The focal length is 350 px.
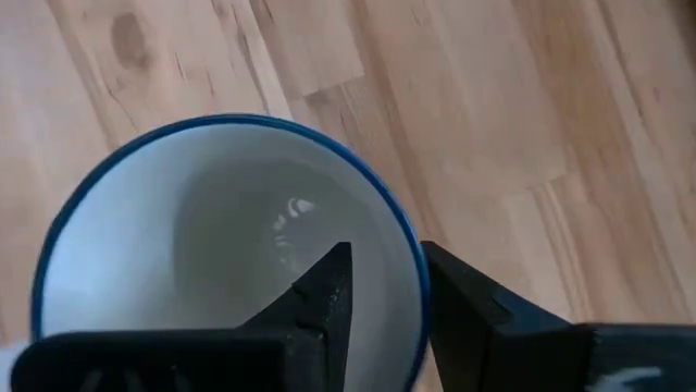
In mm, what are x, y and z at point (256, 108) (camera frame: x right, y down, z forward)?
(-51, -46, 183)

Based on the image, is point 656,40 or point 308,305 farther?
point 656,40

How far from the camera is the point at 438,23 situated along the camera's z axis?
18.7 cm

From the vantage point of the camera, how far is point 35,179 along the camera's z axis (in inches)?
7.04

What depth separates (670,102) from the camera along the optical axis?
19.0 cm

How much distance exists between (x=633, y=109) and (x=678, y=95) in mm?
26

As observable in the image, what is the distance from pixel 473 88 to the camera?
0.614 ft

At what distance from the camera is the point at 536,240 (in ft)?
0.61

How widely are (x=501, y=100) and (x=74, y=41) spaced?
0.741 feet

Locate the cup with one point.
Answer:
(239, 240)

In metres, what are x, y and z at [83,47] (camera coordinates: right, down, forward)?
(-0.141, -0.077, 0.181)

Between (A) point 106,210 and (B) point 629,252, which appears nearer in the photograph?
(A) point 106,210

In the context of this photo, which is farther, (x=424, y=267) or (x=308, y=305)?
(x=424, y=267)

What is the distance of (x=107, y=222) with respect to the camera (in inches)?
3.41

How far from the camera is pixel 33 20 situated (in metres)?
0.18

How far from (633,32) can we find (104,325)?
0.879ft

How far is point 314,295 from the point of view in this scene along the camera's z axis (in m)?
0.07

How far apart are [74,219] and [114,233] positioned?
14 mm
